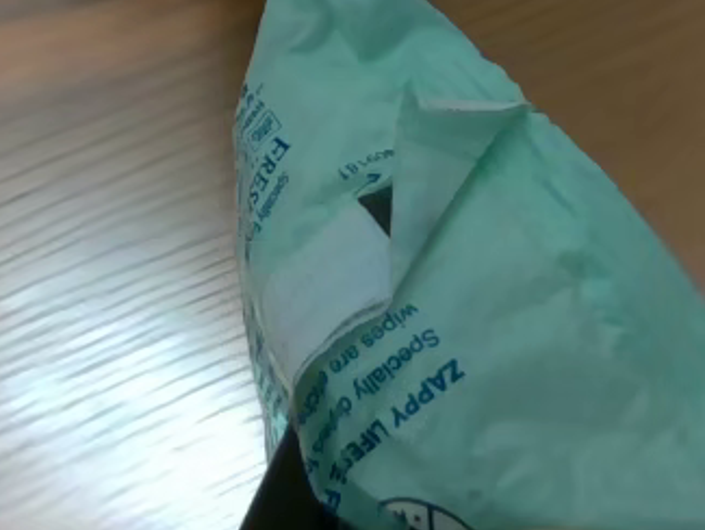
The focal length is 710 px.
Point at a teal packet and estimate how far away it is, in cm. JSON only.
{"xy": [510, 376], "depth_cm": 6.9}
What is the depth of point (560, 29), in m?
0.196
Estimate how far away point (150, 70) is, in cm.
16.5
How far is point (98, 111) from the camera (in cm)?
16.5
